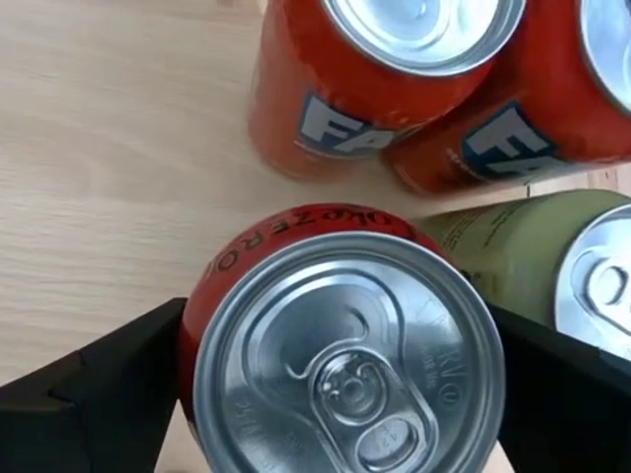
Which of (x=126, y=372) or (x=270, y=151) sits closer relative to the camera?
(x=126, y=372)

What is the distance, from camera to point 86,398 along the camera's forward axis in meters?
0.06

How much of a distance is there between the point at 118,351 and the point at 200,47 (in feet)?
0.61

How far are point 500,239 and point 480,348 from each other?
0.05m

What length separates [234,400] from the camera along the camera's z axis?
75 millimetres

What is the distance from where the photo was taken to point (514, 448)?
8.7cm

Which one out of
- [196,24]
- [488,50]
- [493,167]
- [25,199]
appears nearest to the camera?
[488,50]

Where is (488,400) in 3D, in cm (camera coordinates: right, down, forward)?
(3.2, 3.1, 8.2)

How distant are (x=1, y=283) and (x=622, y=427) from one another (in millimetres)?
225

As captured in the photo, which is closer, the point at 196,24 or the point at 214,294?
the point at 214,294

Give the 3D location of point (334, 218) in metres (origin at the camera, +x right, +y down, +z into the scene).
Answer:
(0.004, -0.003, 0.084)

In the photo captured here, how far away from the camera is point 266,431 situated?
75mm

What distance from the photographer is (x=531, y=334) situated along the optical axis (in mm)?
84

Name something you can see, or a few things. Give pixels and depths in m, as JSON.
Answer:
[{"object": "red can", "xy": [343, 355], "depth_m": 0.077}]

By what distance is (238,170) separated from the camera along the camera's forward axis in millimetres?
214

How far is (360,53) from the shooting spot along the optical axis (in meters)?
0.10

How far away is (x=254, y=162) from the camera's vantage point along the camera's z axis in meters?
0.22

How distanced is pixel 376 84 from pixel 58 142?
16.4 cm
